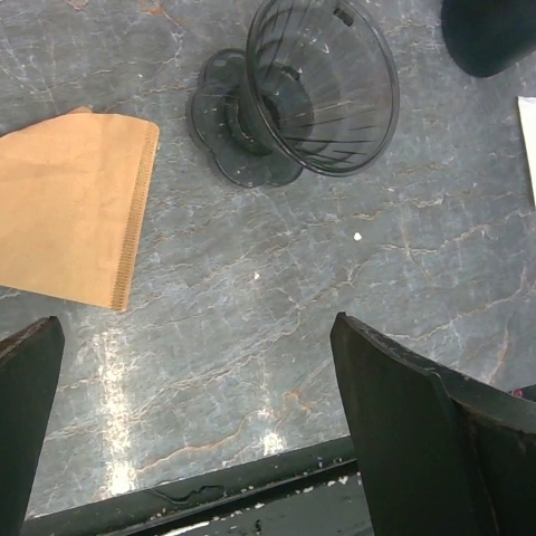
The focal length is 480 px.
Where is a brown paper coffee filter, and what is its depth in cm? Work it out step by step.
Location: (29, 223)
Edges: (12, 288), (46, 120)
Span in the image = √((46 - 12)² + (288 - 120)²) = 171 px
Physical span ≈ 9.3 cm
Depth = focal length · physical span / span in the image = 480 · 9.3 / 171 = 26.1 cm
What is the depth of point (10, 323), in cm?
25.8
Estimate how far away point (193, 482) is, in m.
0.306
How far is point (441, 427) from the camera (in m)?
0.083
